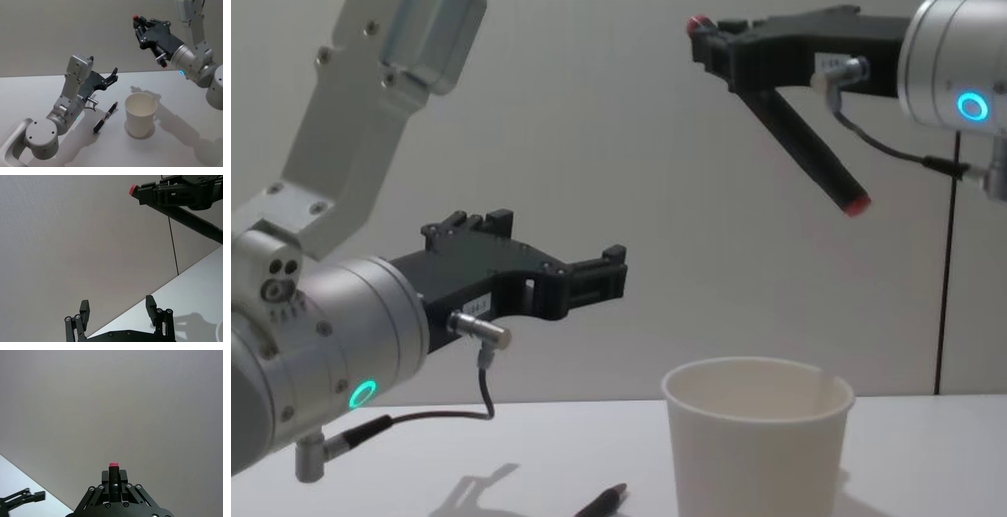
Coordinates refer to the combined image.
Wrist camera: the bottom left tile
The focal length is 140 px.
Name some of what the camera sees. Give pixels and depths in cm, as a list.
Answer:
- pen [114, 472]: 15.0 cm

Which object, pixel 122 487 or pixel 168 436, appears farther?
pixel 168 436

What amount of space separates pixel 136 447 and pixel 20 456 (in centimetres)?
54.4

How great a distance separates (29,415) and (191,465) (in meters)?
0.543

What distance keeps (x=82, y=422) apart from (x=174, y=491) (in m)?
0.279

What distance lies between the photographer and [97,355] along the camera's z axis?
32.7 cm

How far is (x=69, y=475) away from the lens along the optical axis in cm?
44.2

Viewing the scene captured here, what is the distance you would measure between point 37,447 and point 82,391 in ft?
0.982

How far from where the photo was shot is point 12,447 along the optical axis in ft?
2.059

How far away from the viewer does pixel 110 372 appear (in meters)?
0.315

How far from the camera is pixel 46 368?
1.436ft

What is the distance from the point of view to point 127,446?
32.0 centimetres

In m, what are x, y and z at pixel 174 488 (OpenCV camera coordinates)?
(0.129, 0.111, 0.276)

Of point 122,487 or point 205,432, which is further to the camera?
point 205,432

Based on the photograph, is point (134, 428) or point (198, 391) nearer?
point (198, 391)

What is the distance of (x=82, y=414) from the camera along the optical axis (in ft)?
1.252

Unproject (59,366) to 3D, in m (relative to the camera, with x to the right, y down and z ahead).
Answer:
(-0.154, -0.200, 0.407)

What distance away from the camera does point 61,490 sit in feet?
1.544
